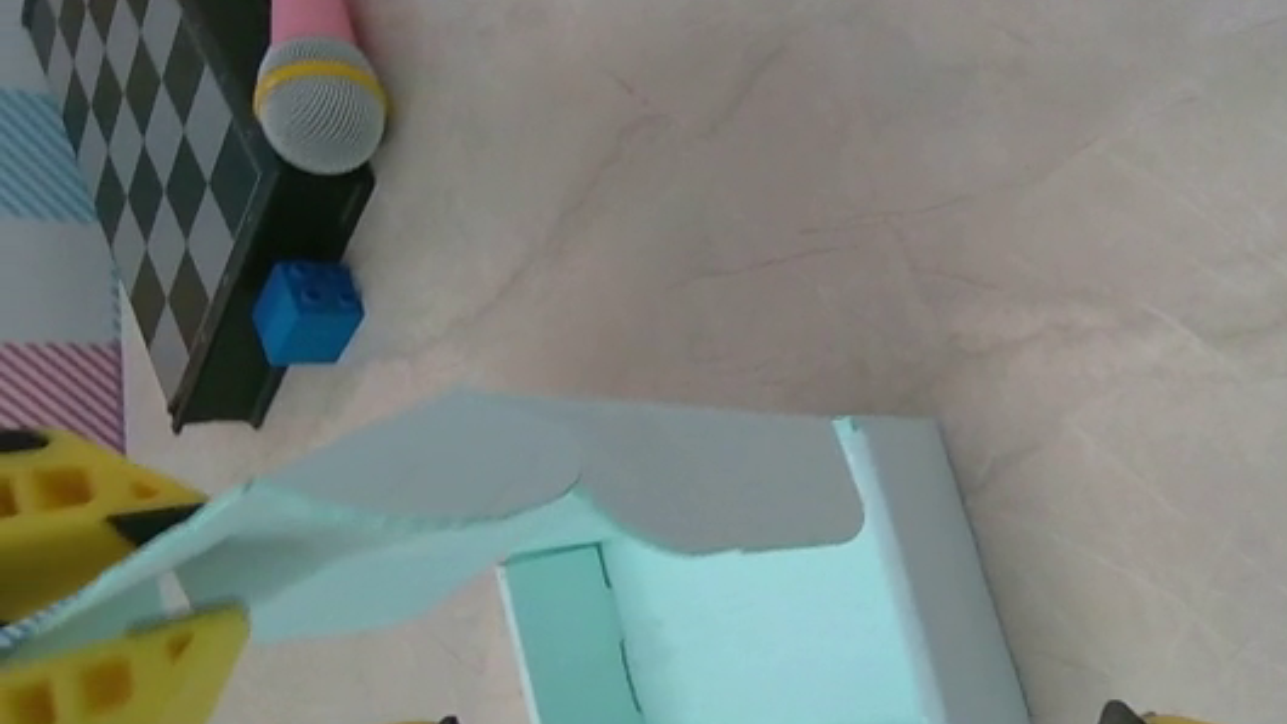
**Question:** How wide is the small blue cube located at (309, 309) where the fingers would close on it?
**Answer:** 5.2 centimeters.

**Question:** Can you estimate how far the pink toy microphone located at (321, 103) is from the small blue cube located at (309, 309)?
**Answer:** 9.2 centimeters.

